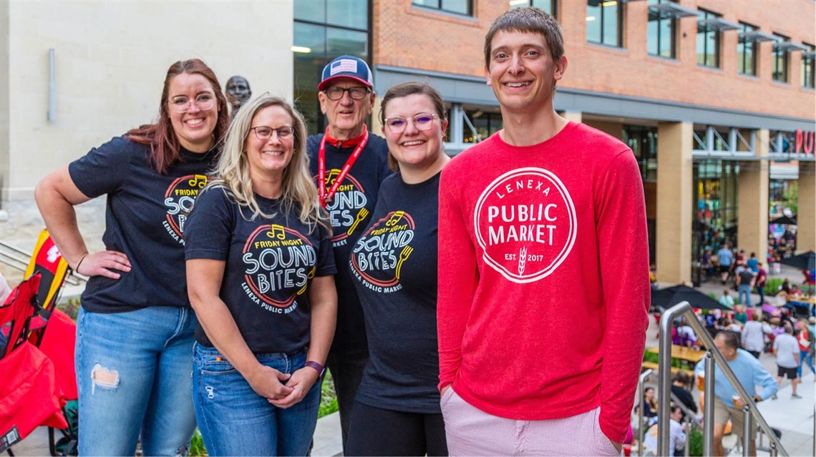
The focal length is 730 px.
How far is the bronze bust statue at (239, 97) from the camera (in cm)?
604.7
